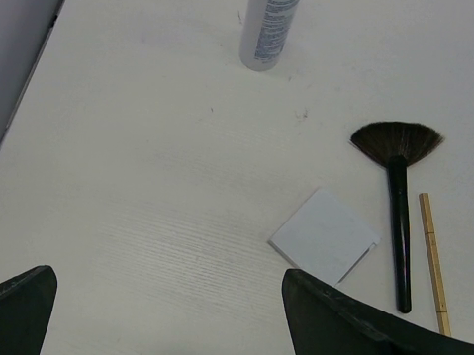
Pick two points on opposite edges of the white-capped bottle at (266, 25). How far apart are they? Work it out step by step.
True size ≈ 4.1 cm
Edge pixels: (244, 19), (287, 31)
Size in pixels = √((287 - 244)² + (31 - 19)²) = 45 px
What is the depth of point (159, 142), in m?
0.388
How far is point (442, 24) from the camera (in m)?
0.411
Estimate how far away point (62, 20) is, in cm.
42.1
